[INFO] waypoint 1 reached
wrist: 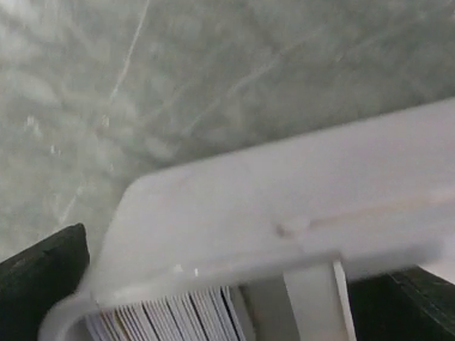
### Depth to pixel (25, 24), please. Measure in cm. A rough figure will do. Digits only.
14

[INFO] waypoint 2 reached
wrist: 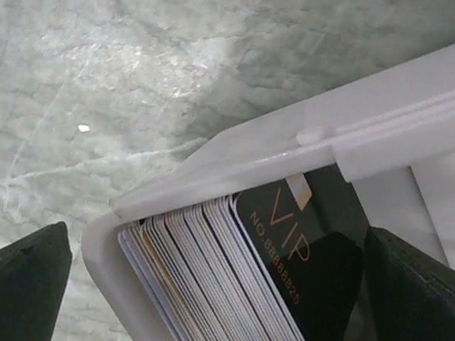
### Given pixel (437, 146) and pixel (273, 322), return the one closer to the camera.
pixel (437, 146)

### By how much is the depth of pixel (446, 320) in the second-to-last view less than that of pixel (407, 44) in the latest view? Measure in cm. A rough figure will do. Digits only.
6

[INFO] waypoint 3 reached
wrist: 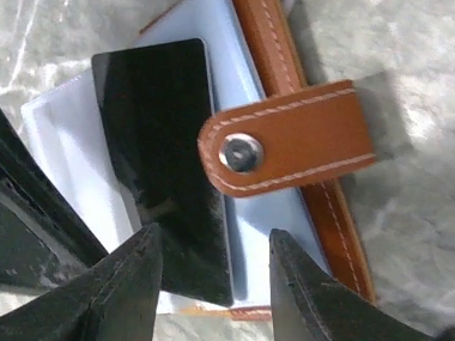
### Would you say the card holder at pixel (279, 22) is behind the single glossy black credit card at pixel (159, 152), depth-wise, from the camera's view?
no

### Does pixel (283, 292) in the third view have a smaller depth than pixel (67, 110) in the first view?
yes

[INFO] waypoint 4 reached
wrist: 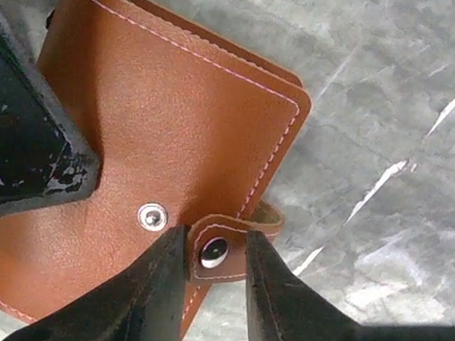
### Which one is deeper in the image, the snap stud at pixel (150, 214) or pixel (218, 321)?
pixel (218, 321)

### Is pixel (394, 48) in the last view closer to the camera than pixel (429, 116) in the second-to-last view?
no

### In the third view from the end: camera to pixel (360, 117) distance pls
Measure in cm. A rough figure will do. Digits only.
10

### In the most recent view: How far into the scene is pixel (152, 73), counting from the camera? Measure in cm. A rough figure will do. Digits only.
14

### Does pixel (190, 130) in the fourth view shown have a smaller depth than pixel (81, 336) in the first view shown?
no

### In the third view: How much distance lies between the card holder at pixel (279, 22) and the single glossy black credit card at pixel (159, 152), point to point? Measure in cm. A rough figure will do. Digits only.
6

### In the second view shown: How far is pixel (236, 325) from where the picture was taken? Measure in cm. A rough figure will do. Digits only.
12

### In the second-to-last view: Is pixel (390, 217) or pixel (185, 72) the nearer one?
pixel (390, 217)

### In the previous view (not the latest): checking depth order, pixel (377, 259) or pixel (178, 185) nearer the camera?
pixel (377, 259)

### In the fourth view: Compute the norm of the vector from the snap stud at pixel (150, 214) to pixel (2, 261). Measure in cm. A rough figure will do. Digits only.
5

